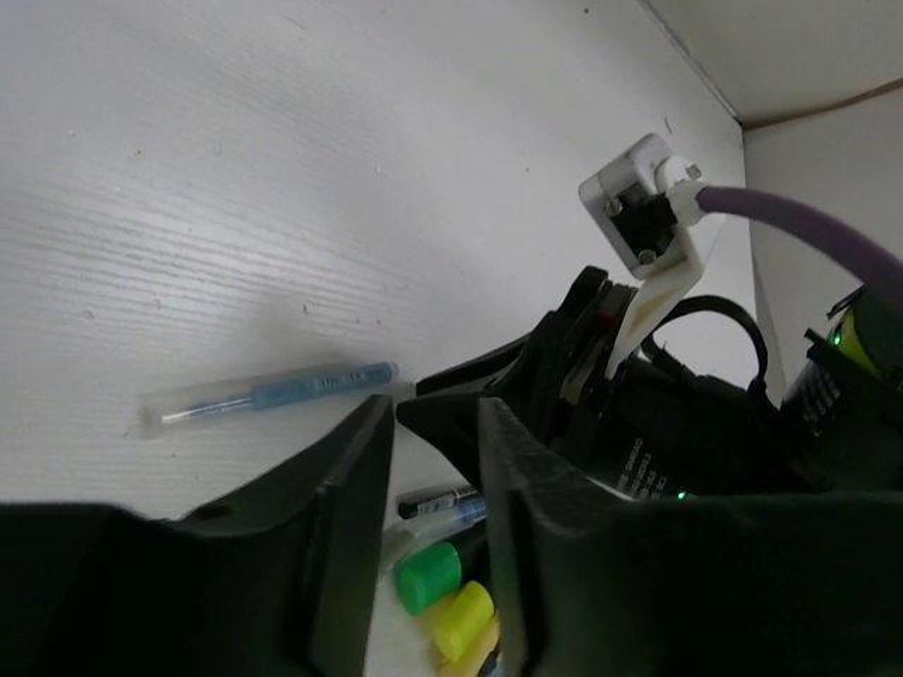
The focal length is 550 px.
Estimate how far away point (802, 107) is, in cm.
83.3
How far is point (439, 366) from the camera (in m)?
0.322
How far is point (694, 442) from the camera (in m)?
0.201
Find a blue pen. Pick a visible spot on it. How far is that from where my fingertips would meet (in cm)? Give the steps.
Where the fingertips would meet: pixel (433, 406), depth ≈ 14.9 cm
Blue pen: pixel (167, 409), depth ≈ 21.6 cm
Ahead = object depth - fingertip depth = 21.6 - 14.9 = 6.7 cm
Right of the fingertips ≈ -10.7 cm
Down from the fingertips ≈ 0.9 cm
Total distance = √(ahead² + right² + down²) = √(6.7² + (-10.7)² + 0.9²) = 12.7 cm
